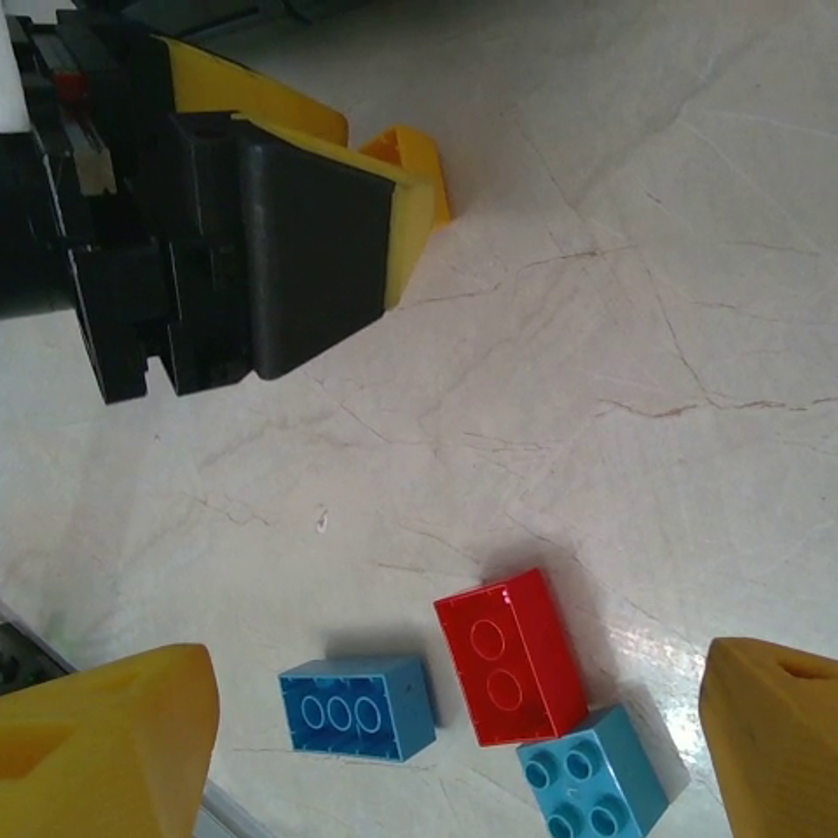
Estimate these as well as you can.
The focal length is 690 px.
Q1. To slide the light blue brick at [594, 769] away from the centre of the photo, which side of it should I push, right or left?
A1. left

Q2. If a rail moved the gripper sideways until it reached the light blue brick at [594, 769], would it carry the gripper right or left in the camera image?
A2. right

